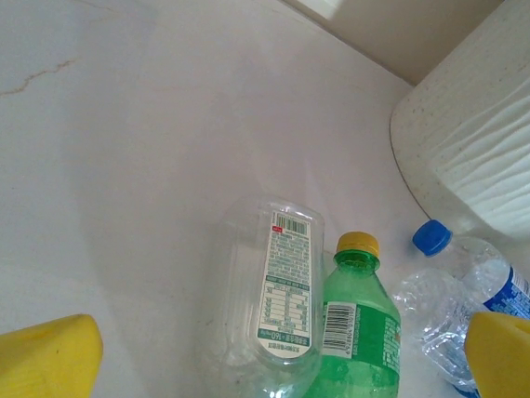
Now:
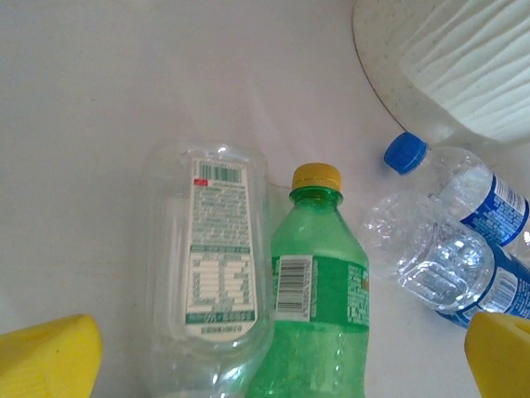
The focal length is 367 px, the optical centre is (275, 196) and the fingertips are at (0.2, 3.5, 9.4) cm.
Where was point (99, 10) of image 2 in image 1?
[202, 96]
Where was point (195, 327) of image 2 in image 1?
[264, 341]
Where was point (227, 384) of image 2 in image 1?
[280, 397]
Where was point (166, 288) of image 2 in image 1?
[244, 306]
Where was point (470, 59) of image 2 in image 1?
[490, 165]
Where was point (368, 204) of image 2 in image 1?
[397, 278]
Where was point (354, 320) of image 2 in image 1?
[388, 365]
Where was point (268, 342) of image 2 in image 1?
[316, 369]
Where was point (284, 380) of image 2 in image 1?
out of view
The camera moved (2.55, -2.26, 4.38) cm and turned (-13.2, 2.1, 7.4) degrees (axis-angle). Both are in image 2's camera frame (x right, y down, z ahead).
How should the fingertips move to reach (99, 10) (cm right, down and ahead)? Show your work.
Match in image 1: (202, 96)
Lens distortion: small
Without the rotation = (202, 96) rotated by (13.2, -2.1, -7.4) degrees = (161, 9)
Parallax in x = 161 − 99 = 62 px
Pixels from centre = 161 − 275 = -114 px
Depth = (focal length × move right − pixels from centre × move ahead) / parallax = (367 × 2.55 − (-114) × 4.38) / 62 = (935.85 − (-499.32)) / 62 = 1435.17 / 62 = 23.1 cm
Right of the camera ≈ -11.3 cm
Down from the camera ≈ -11.8 cm
From the fingertips = (right, down, depth) − fingertips = (-11.3, -11.8, 23.1) − (0.2, 3.5, 9.4) = (-11.5, -15.3, 13.7) cm
Between the fingers? no
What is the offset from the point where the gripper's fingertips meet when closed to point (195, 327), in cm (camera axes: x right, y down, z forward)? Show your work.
Match in image 1: (264, 341)
Lens distortion: small
Without the rotation = (264, 341) rotated by (13.2, -2.1, -7.4) degrees = (264, 251)
Parallax in y = 251 − 327 = -76 px
Pixels from centre = 251 − 196 = 55 px
Depth = (focal length × move down − pixels from centre × move ahead) / parallax = (367 × (-2.26) − 55 × 4.38) / (-76) = (-829.42 − 240.9) / (-76) = -1070.32 / (-76) = 14.1 cm
Right of the camera = (x − centre x) × depth / focal length = (195 − 275) × 14.1 / 367 = -3.1 cm
Down from the camera = (y − centre y) × depth / focal length = (327 − 196) × 14.1 / 367 = 5.0 cm
From the fingertips = (right, down, depth) − fingertips = (-3.1, 5.0, 14.1) − (0.2, 3.5, 9.4) = (-3.3, 1.5, 4.7) cm
Between the fingers? no
